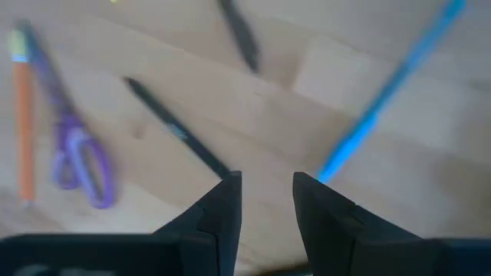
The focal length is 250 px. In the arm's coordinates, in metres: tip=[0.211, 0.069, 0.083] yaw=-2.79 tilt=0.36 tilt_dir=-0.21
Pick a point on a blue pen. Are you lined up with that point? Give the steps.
Blue pen: pixel (350, 142)
Spot straight below the gripper: (295, 139)
Error right in the picture ≈ 0.041 m
Error up in the picture ≈ 0.000 m
Picture right, in the arm's axes = (cos(yaw), sin(yaw)) = (cos(-2.79), sin(-2.79)) = (-0.939, -0.344)
Picture up, in the arm's axes = (-sin(yaw), cos(yaw)) = (0.344, -0.939)
Move = error right × picture right + error up × picture up = 0.041 × (-0.939, -0.344) + 0.000 × (0.344, -0.939) = (-0.038, -0.014) m
New position = tip + move = (0.211, 0.069) + (-0.038, -0.014) = (0.173, 0.055) m
Distance to move = √((-0.038)² + (-0.014)²) = 0.040 m
Lined up (within 0.02 m)? 0.040 ≥ 0.02, so no
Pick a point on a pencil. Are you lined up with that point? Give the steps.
Pencil: pixel (23, 77)
Spot straight below the gripper: (295, 139)
Error right in the picture ≈ -0.295 m
Error up in the picture ≈ 0.053 m
Picture right, in the arm's axes = (cos(yaw), sin(yaw)) = (cos(-2.79), sin(-2.79)) = (-0.939, -0.344)
Picture up, in the arm's axes = (-sin(yaw), cos(yaw)) = (0.344, -0.939)
Move = error right × picture right + error up × picture up = -0.295 × (-0.939, -0.344) + 0.053 × (0.344, -0.939) = (0.295, 0.052) m
New position = tip + move = (0.211, 0.069) + (0.295, 0.052) = (0.506, 0.121) m
Distance to move = √(0.295² + 0.052²) = 0.300 m
Lined up (within 0.02 m)? 0.300 ≥ 0.02, so no
